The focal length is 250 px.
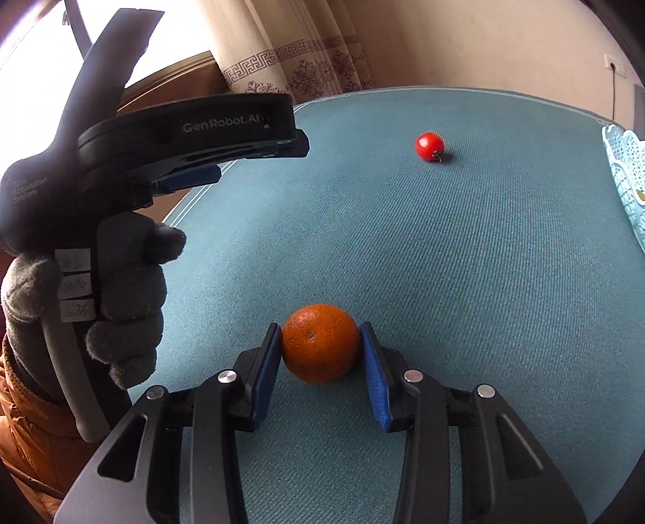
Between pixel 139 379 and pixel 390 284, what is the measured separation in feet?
0.502

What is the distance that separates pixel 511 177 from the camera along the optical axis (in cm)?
16.2

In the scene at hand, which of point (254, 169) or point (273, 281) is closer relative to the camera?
point (273, 281)

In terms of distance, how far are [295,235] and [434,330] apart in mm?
132

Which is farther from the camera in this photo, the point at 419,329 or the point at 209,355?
the point at 209,355

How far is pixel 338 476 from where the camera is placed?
91 mm

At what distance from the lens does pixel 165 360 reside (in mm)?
171

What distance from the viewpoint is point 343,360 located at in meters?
0.106

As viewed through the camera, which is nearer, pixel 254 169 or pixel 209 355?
pixel 209 355

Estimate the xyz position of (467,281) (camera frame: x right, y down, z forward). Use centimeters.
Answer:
(8.8, 0.9, 12.9)

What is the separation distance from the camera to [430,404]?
0.061 m

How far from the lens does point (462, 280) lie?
0.429 feet

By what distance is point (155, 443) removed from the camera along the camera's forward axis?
0.139 ft

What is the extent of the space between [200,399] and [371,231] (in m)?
0.154

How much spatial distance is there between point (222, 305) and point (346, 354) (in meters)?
0.120

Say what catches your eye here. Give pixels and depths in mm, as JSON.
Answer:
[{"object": "small red tomato", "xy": [429, 145], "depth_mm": 195}, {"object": "orange", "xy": [320, 342], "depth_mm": 105}]

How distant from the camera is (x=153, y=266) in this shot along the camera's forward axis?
105mm

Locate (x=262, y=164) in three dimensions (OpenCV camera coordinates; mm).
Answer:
(-82, -145, 325)
